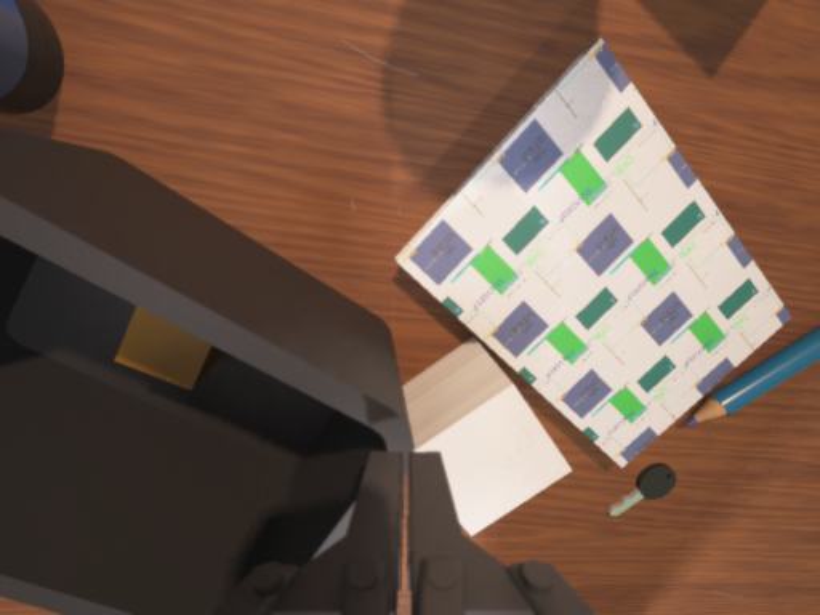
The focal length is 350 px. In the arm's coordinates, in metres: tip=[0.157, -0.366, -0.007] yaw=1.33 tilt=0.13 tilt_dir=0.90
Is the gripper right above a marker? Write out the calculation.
Marker: pixel (761, 378)
Where the gripper would land: (403, 450)
Error right in the image ~ 0.212 m
Error up in the image ~ -0.029 m, ignoring height (the point only appears above the landing spot because of the viewpoint)
Image right, in the arm's axes = (cos(yaw), sin(yaw)) = (cos(1.33), sin(1.33)) = (0.238, 0.971)
Image up, in the arm's axes = (-sin(yaw), cos(yaw)) = (-0.971, 0.238)
Move = error right * image right + error up * image up = 0.212 * (0.238, 0.971) + (-0.029) * (-0.971, 0.238) = (0.079, 0.199) m
Goal = tip + move = (0.157, -0.366) + (0.079, 0.199) = (0.236, -0.167) m
Length of the move = sqrt(0.079**2 + 0.199**2) = 0.214 m
Lined up (within 0.02 m)? 0.214 >= 0.02, so no
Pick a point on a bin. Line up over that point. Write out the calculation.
Bin: pixel (149, 450)
Where the gripper would land: (403, 450)
Error right in the image ~ -0.102 m
Error up in the image ~ -0.032 m
Image right, in the arm's axes = (cos(yaw), sin(yaw)) = (cos(1.33), sin(1.33)) = (0.238, 0.971)
Image up, in the arm's axes = (-sin(yaw), cos(yaw)) = (-0.971, 0.238)
Move = error right * image right + error up * image up = -0.102 * (0.238, 0.971) + (-0.032) * (-0.971, 0.238) = (0.007, -0.107) m
Goal = tip + move = (0.157, -0.366) + (0.007, -0.107) = (0.164, -0.473) m
Length of the move = sqrt(0.007**2 + (-0.107)**2) = 0.107 m
Lined up to begin with (within 0.02 m)? 0.107 >= 0.02, so no
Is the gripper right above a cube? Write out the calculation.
Cube: pixel (481, 434)
Where the gripper would land: (403, 450)
Error right in the image ~ 0.034 m
Error up in the image ~ -0.021 m, ignoring height (the point only appears above the landing spot because of the viewpoint)
Image right, in the arm's axes = (cos(yaw), sin(yaw)) = (cos(1.33), sin(1.33)) = (0.238, 0.971)
Image up, in the arm's axes = (-sin(yaw), cos(yaw)) = (-0.971, 0.238)
Move = error right * image right + error up * image up = 0.034 * (0.238, 0.971) + (-0.021) * (-0.971, 0.238) = (0.028, 0.028) m
Goal = tip + move = (0.157, -0.366) + (0.028, 0.028) = (0.185, -0.338) m
Length of the move = sqrt(0.028**2 + 0.028**2) = 0.040 m
Lined up (within 0.02 m)? 0.040 >= 0.02, so no
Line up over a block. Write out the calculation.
Block: pixel (165, 351)
Where the gripper would land: (403, 450)
Error right in the image ~ -0.086 m
Error up in the image ~ 0.013 m
Image right, in the arm's axes = (cos(yaw), sin(yaw)) = (cos(1.33), sin(1.33)) = (0.238, 0.971)
Image up, in the arm's axes = (-sin(yaw), cos(yaw)) = (-0.971, 0.238)
Move = error right * image right + error up * image up = -0.086 * (0.238, 0.971) + 0.013 * (-0.971, 0.238) = (-0.033, -0.080) m
Goal = tip + move = (0.157, -0.366) + (-0.033, -0.080) = (0.124, -0.446) m
Length of the move = sqrt((-0.033)**2 + (-0.080)**2) = 0.087 m
Lined up to begin with (within 0.02 m)? 0.087 >= 0.02, so no
